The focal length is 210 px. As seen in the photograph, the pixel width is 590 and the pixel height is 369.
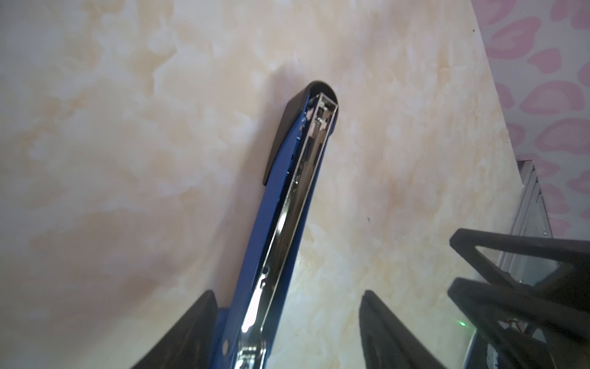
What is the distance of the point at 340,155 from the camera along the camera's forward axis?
0.166 m

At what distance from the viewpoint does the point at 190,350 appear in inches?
2.80

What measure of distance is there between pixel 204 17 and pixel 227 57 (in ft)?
0.071

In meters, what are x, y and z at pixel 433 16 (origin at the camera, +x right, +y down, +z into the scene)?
(0.163, -0.175, 0.230)

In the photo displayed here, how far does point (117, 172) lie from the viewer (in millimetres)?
99

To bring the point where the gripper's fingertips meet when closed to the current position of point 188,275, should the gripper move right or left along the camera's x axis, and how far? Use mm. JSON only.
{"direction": "left", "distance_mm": 54}

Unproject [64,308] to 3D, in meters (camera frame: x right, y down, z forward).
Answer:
(-0.098, 0.051, 0.090)

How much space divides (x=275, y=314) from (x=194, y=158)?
9.2 cm

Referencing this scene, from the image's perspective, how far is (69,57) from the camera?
91 mm

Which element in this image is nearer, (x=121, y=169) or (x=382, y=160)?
(x=121, y=169)

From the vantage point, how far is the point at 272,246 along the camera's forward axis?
0.113 m

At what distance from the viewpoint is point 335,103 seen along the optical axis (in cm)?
12.4

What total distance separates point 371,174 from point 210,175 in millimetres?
136

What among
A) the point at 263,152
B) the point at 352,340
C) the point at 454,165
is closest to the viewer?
the point at 263,152

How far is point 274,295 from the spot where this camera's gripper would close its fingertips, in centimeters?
2.2

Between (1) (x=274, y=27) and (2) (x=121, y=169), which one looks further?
(1) (x=274, y=27)

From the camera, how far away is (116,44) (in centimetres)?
9.8

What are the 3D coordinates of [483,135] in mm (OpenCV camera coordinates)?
(280, -65, 294)

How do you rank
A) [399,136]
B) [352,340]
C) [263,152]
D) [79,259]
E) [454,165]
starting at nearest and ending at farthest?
[79,259], [263,152], [352,340], [399,136], [454,165]

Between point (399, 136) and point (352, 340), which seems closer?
point (352, 340)

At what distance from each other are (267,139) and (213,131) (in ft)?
0.110

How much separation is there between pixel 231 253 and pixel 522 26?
489 millimetres

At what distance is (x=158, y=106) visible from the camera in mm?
107

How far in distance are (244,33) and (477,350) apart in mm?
433

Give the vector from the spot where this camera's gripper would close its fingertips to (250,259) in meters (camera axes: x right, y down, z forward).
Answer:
(-0.020, -0.011, 0.024)

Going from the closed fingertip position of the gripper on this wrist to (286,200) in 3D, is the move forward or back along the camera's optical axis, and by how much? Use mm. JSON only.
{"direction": "forward", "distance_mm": 20}

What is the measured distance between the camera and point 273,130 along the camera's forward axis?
0.138 meters
